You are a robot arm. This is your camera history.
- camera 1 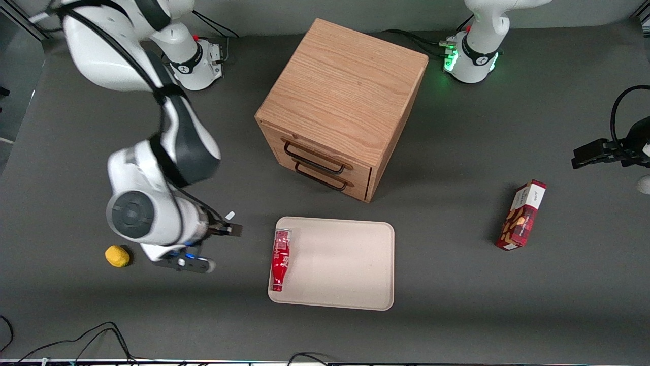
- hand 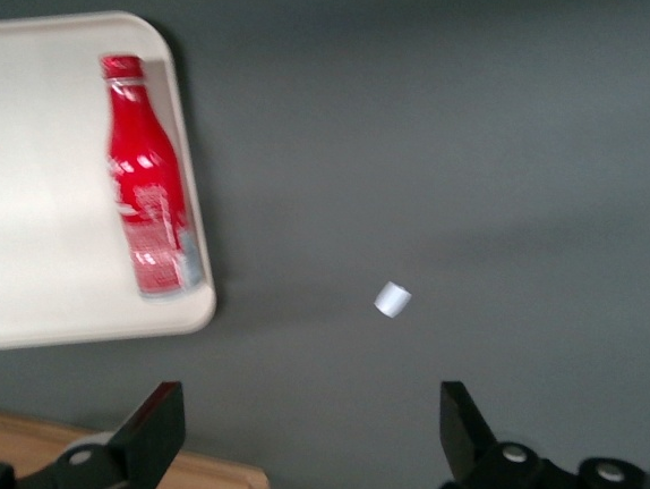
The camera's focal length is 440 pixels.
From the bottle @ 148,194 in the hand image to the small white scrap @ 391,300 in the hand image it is 23.0 cm.
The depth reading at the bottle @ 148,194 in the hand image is 34.5 cm.
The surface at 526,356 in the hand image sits 43.0 cm from the camera.
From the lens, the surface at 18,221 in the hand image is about 38.5 cm away.
